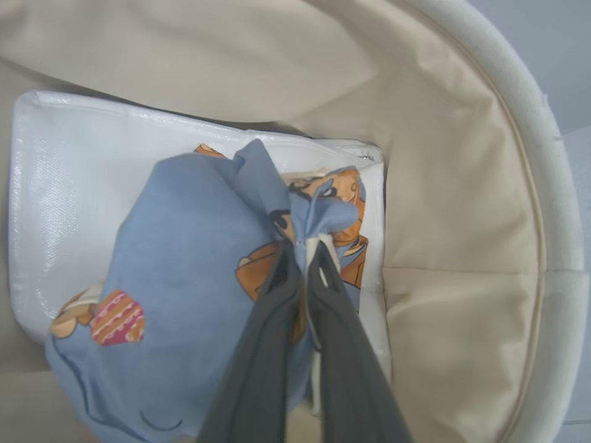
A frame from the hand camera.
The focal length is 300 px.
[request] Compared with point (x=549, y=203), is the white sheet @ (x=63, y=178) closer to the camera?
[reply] no
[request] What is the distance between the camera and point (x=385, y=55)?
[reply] 14.4 cm.
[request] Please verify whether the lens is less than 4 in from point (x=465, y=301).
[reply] no
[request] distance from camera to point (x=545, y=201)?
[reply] It's about 11.3 cm away.
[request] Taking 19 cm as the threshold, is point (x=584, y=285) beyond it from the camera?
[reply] no
